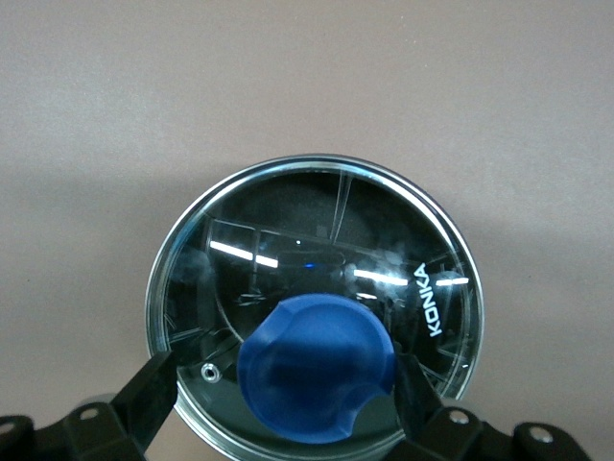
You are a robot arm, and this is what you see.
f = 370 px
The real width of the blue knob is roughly 5.9 centimeters.
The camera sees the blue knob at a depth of 14.1 centimeters.
